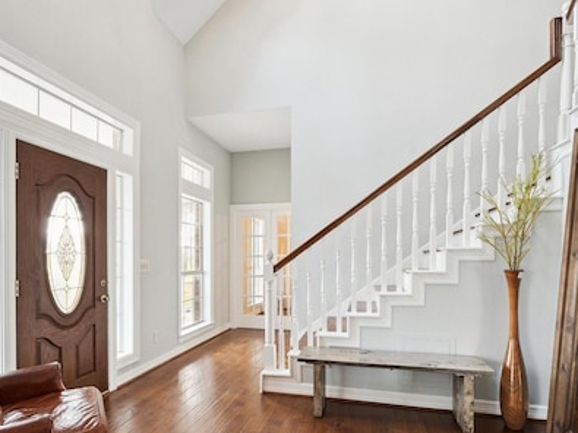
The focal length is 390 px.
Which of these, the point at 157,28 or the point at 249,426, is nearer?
the point at 249,426

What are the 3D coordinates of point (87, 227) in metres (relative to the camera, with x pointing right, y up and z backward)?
(-1.69, -0.10, -3.16)

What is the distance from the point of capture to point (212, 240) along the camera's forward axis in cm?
581

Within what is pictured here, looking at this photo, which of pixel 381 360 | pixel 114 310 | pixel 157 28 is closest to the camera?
pixel 381 360

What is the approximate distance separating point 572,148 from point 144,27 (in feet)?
12.8

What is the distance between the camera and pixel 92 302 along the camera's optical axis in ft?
10.4

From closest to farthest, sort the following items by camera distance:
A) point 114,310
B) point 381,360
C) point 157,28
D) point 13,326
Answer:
1. point 13,326
2. point 381,360
3. point 114,310
4. point 157,28

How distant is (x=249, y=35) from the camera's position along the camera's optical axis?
4864 mm

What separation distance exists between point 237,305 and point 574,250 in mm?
4732

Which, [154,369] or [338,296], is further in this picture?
[154,369]

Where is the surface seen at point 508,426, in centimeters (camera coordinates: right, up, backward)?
(152, -147, -272)

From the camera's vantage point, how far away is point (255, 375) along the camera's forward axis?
382 cm

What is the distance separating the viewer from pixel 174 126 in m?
4.68

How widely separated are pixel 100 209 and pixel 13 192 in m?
0.85

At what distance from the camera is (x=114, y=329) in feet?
11.1

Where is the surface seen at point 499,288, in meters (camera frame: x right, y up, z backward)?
(1.58, -0.56, -3.06)

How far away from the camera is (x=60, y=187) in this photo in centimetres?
291

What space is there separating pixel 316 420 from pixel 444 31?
412 centimetres

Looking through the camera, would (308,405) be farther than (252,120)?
No

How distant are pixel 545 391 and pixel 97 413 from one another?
3.05 m

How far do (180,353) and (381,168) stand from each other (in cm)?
318

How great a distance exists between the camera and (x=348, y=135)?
4.58 metres

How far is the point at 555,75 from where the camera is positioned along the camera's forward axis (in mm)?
4106
